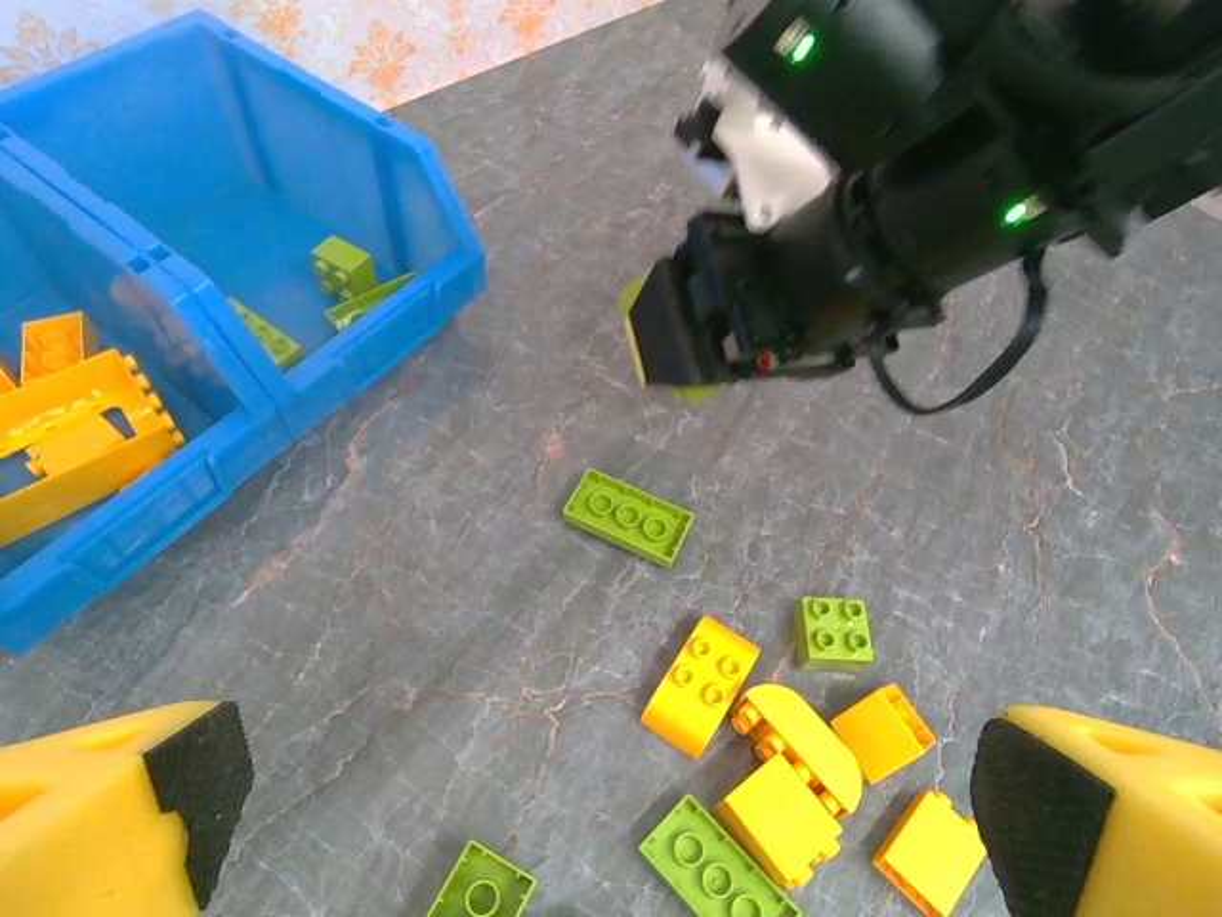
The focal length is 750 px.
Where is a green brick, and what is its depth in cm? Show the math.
Position in the image: (604, 507)
Opposite edges: (575, 493), (683, 542)
Apparent size = sqrt((683 - 575)**2 + (542 - 493)**2) = 119 px
True size ~ 6.4 cm
Depth = focal length * true size / apparent size = 750 * 6.4 / 119 = 40.3 cm
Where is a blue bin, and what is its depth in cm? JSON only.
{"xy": [201, 144], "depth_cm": 50.0}
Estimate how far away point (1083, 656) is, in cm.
38.6
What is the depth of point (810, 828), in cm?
30.5
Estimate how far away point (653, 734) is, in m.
0.35
